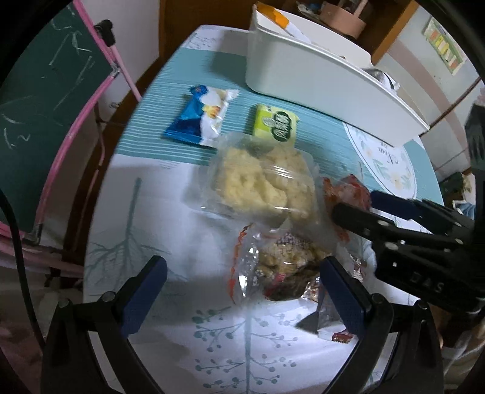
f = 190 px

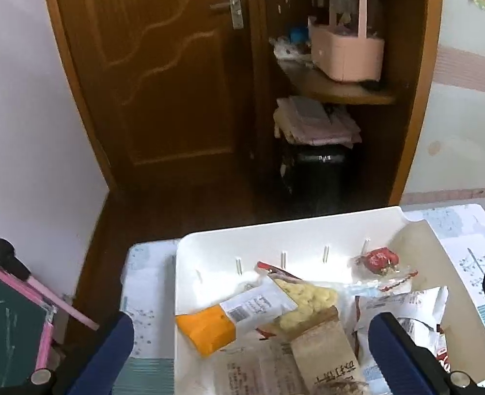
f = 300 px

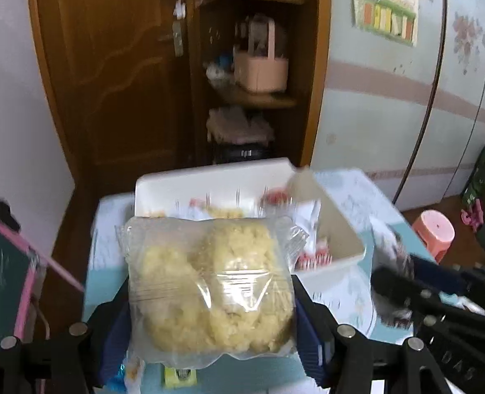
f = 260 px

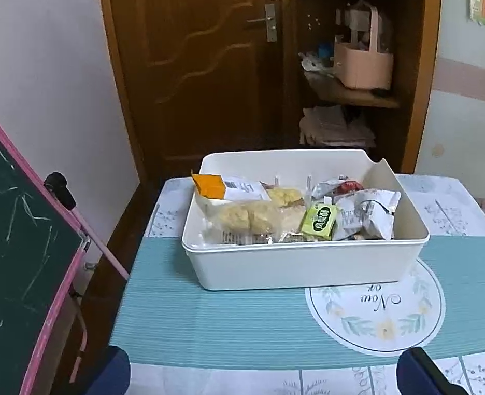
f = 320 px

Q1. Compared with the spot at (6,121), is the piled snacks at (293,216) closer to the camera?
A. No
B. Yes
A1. B

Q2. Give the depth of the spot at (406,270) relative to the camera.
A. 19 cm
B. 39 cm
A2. B

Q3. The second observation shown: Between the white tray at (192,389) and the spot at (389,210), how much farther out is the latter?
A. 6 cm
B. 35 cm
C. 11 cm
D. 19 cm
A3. C

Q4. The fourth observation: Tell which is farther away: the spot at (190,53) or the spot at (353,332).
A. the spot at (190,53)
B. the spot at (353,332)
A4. A

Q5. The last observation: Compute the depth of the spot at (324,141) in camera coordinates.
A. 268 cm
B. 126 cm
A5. B

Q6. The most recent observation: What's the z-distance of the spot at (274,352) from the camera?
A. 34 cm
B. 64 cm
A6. A

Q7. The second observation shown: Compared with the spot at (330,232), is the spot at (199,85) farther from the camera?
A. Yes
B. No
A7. A

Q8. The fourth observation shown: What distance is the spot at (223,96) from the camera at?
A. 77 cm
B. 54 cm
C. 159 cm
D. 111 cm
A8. C

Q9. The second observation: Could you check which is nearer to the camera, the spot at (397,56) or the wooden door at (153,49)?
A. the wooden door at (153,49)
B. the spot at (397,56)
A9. B

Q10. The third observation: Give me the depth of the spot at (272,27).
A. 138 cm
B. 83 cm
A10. B

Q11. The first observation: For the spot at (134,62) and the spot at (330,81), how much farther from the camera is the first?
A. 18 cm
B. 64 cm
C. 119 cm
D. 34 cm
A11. B

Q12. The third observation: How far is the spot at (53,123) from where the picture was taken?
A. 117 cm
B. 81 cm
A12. A

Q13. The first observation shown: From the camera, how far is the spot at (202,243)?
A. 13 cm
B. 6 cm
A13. A

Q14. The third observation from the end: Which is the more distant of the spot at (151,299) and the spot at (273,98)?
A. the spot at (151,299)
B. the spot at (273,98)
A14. B

